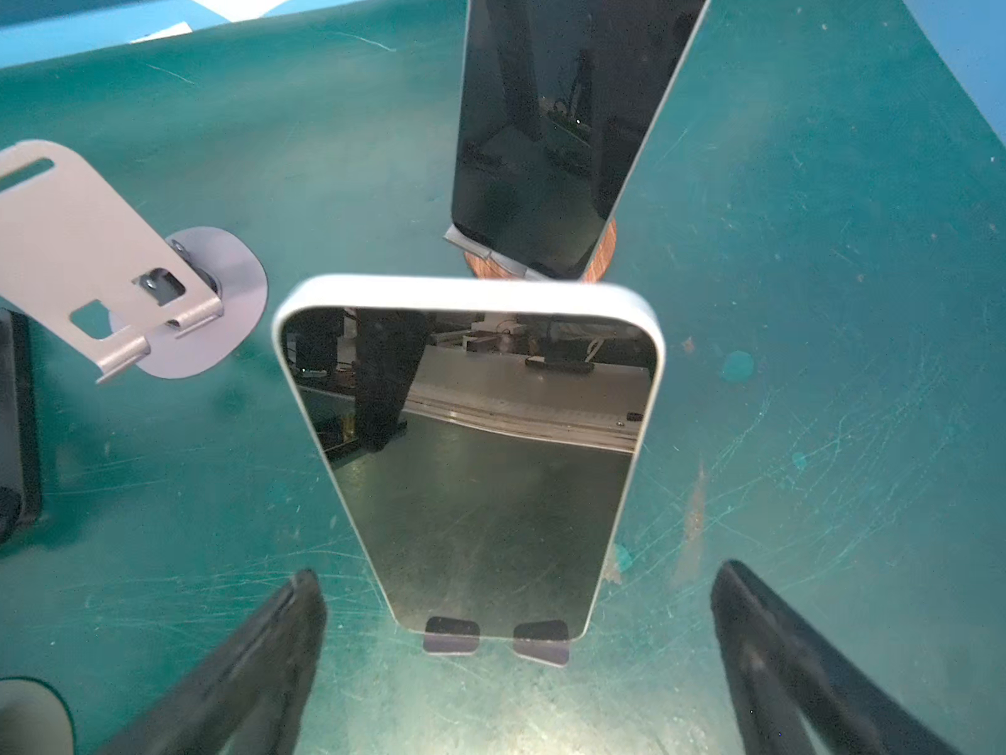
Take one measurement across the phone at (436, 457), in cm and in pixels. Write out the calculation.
Physical size ~ 7.2 cm
Edge pixels: (320, 454), (634, 464)
Apparent size = sqrt((634 - 320)**2 + (464 - 454)**2) = 314 px
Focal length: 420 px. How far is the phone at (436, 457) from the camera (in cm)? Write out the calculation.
Distance from the camera = focal length * physical size / apparent size = 420 * 7.2 / 314 = 9.6 cm
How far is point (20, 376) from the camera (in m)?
0.22
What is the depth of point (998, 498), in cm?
21.7
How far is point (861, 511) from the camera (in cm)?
21.4
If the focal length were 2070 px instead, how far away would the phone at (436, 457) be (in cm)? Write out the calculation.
Distance from the camera = focal length * physical size / apparent size = 2070 * 7.2 / 314 = 47.5 cm
